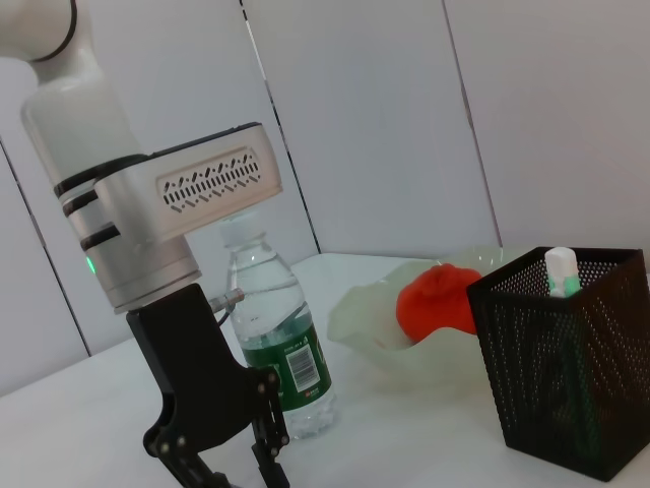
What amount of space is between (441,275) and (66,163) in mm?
335

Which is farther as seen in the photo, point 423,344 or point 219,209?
point 423,344

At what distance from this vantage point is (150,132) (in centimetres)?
91.8

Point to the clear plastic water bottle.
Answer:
[276, 337]

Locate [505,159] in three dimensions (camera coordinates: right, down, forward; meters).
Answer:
(0.193, -0.096, 0.687)

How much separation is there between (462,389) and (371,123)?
0.47m

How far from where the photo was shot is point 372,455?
1.408 ft

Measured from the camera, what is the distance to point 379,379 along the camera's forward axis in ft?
1.76

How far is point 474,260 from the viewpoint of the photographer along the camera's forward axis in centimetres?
61.6

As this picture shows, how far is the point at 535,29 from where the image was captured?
60.5cm

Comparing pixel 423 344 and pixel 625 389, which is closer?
pixel 625 389

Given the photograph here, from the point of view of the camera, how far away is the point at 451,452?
15.93 inches

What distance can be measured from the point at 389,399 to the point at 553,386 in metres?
0.18

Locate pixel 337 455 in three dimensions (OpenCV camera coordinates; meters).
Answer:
(0.004, 0.150, 0.441)

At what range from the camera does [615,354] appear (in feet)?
1.10

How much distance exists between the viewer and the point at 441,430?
43.4cm

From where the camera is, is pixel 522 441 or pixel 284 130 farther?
pixel 284 130

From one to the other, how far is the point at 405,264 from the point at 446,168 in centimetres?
19.3
